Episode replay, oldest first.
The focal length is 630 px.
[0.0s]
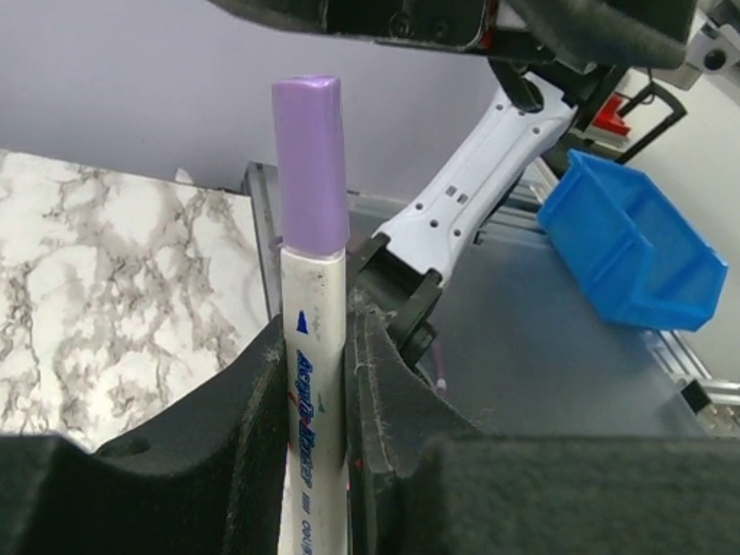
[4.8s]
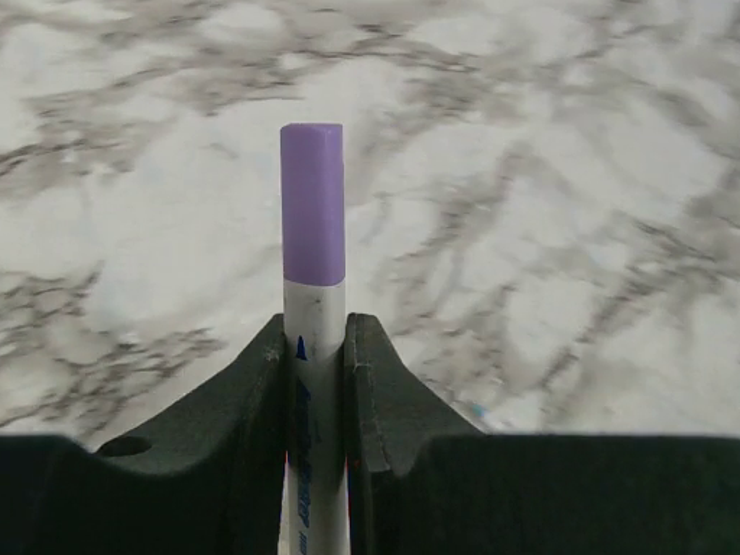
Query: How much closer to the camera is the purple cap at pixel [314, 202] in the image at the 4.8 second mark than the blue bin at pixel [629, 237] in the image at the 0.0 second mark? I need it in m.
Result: 0.632
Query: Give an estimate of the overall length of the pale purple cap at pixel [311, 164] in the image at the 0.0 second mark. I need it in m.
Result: 0.031
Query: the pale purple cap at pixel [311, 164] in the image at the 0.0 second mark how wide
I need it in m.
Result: 0.012
